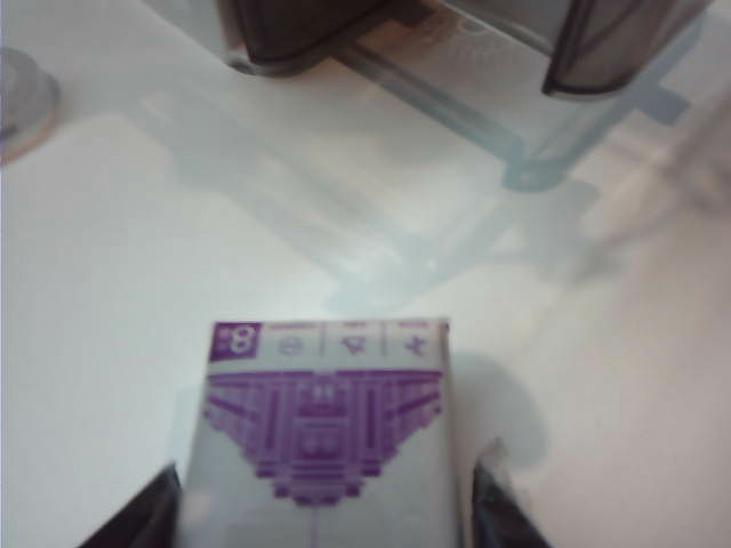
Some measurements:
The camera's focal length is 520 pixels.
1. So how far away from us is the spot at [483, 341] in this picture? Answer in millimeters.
Roughly 147 mm from the viewpoint.
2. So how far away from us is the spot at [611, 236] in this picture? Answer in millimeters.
Roughly 167 mm from the viewpoint.
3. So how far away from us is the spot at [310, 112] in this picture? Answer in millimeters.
Roughly 198 mm from the viewpoint.
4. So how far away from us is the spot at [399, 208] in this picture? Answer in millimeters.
Roughly 173 mm from the viewpoint.
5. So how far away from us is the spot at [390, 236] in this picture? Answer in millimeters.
Roughly 167 mm from the viewpoint.
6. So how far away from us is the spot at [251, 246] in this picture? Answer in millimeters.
Roughly 165 mm from the viewpoint.
